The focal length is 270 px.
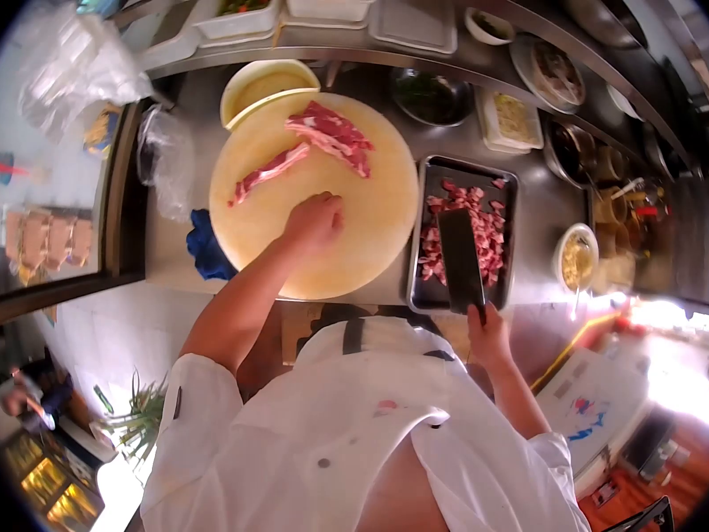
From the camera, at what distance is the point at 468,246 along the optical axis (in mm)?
452

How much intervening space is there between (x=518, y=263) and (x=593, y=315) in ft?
6.991

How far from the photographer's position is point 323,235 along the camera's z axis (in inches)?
18.97

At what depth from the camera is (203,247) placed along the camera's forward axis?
0.583 metres

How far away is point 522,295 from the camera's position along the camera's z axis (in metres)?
0.666

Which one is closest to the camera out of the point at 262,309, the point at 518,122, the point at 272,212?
the point at 262,309

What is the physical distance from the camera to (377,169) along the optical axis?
557 millimetres

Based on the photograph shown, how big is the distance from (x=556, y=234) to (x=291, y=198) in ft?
2.663

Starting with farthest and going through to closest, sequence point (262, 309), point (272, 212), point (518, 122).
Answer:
1. point (518, 122)
2. point (272, 212)
3. point (262, 309)

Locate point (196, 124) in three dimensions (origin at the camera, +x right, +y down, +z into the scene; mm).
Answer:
(-542, -469, 712)

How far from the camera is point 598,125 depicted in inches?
18.97

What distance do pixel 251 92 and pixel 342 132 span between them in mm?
304

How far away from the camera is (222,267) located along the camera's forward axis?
2.020ft

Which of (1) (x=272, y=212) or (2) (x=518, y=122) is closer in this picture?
(1) (x=272, y=212)

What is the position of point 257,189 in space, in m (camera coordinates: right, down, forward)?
(-0.209, -0.162, 0.543)

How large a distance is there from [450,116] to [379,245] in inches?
15.10

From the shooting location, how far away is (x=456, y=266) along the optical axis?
19.03 inches

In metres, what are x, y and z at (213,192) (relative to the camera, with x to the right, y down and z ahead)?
(-0.320, -0.161, 0.539)

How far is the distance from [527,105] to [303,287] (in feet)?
2.637

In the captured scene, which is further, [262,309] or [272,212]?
[272,212]

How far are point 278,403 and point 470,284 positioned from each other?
37.7 cm

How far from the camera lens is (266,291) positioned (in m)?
0.397
